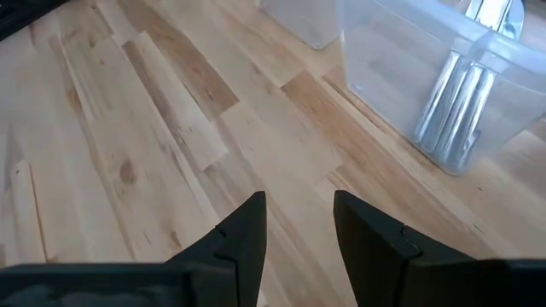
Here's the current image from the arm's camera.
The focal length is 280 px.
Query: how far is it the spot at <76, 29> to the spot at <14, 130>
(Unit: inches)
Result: 8.0
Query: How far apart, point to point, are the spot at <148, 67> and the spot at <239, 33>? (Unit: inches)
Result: 5.4
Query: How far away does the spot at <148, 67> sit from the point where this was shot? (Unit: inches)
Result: 15.4
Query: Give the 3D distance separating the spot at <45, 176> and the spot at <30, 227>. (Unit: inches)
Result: 2.5
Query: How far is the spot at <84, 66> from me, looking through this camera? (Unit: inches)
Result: 16.7
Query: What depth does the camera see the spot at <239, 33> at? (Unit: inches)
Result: 15.0
